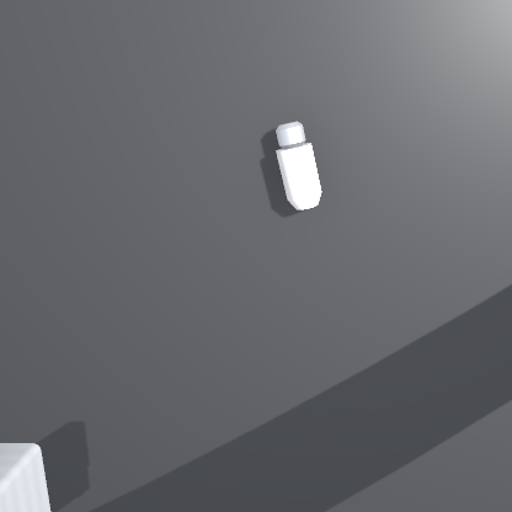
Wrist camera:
Compute the x-y correction (tool frame, no approach) needed to point the gripper at the plug at 298,166.
[A] left: 2 centimeters, down: 4 centimeters
[B] left: 2 centimeters, up: 4 centimeters
B
What is the forward (approach-axis) distance from the jaw tips to the plug at 298,166?
[A] 11 centimeters
[B] 22 centimeters
B
I need to point straight at pixel 480,62. How much left/right, how much up/down?
[A] right: 9 centimeters, up: 10 centimeters
[B] left: 9 centimeters, down: 10 centimeters
[C] left: 9 centimeters, up: 10 centimeters
[D] right: 9 centimeters, down: 10 centimeters
A
How far forward of the tool tip is pixel 480,62, along the tool axis?
[A] 24 centimeters
[B] 39 centimeters
[C] 63 centimeters
A
